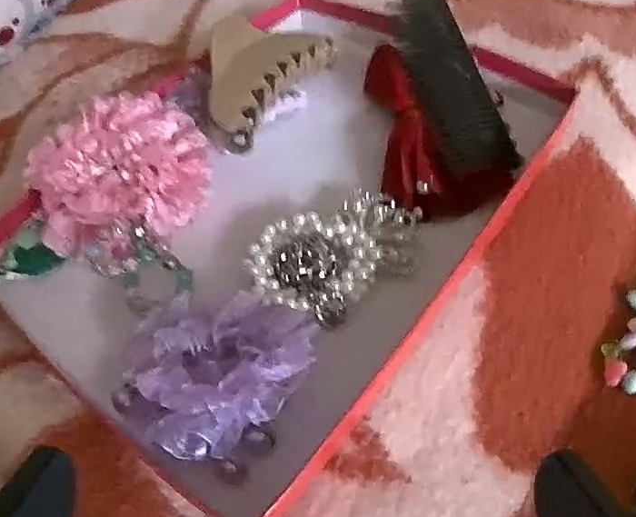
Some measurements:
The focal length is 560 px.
- Who's farther from the camera here, the pearl brooch @ (327, 255) or the purple flower @ (218, 373)?
- The pearl brooch sits farther back.
- Estimate the camera's range to the pink flower @ (123, 169).
- I'd estimate 260 millimetres.
- Depth reading at pixel (178, 125)?
- Somewhere near 281 millimetres.
- How far off is the dark comb @ (450, 114) from whoever took this picture?
- 283 millimetres, roughly.
- does pixel (488, 478) sit closer to the lens than pixel (200, 172) does
Yes or no?
- yes
- Which of pixel (176, 184) and pixel (329, 77) is the camera farther from?
- Probably pixel (329, 77).
- please estimate depth for pixel (495, 266)
- Roughly 253 millimetres from the viewpoint.
